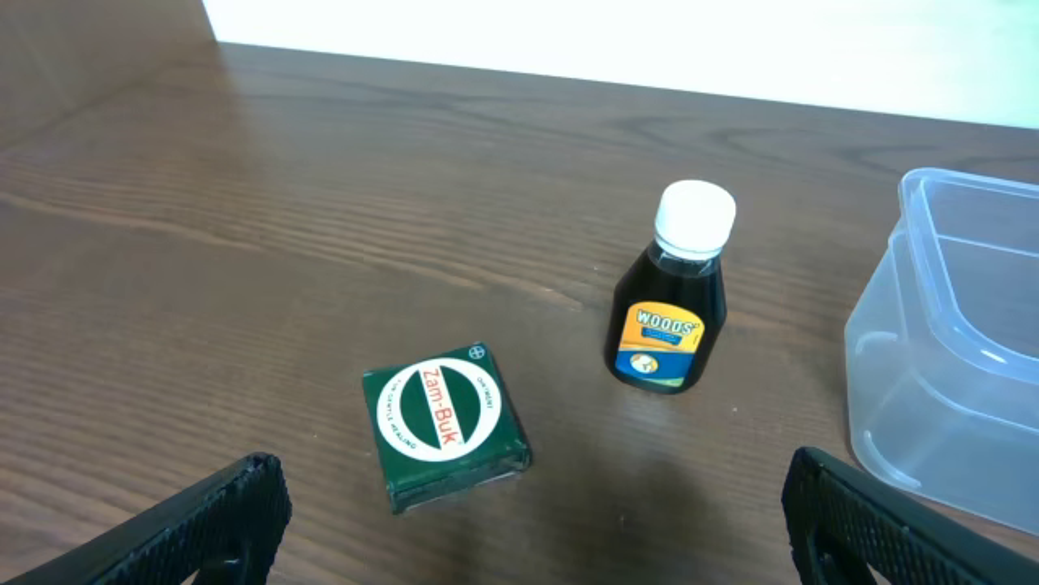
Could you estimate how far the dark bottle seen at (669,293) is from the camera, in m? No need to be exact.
0.24 meters
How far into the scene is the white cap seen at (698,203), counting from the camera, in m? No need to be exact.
0.22 meters
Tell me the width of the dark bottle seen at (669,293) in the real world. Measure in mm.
46 millimeters
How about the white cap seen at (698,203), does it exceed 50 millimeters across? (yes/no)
no
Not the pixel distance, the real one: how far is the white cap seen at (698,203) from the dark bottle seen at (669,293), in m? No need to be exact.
0.04 meters
